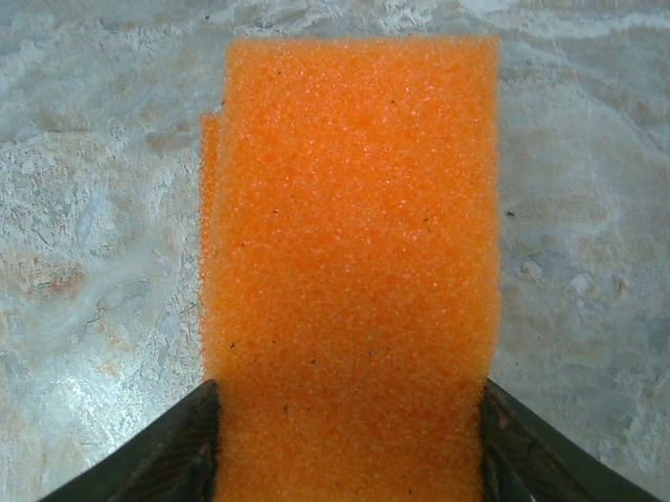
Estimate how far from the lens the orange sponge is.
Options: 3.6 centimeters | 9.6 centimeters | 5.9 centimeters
9.6 centimeters
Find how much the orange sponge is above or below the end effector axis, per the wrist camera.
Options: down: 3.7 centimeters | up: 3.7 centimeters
up: 3.7 centimeters
